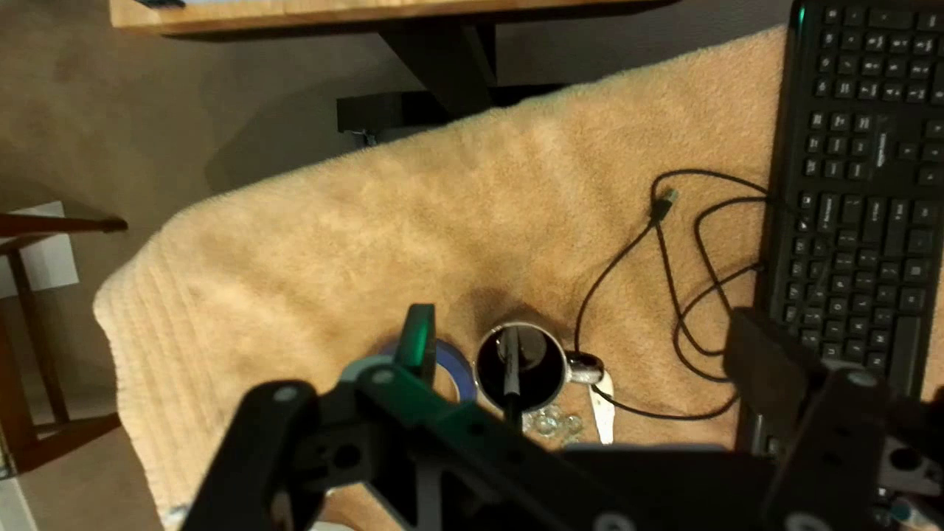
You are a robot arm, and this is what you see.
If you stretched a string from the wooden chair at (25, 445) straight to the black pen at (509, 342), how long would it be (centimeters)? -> It's about 109.4 centimetres.
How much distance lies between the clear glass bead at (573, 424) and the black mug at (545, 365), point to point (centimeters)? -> About 6.7 centimetres apart.
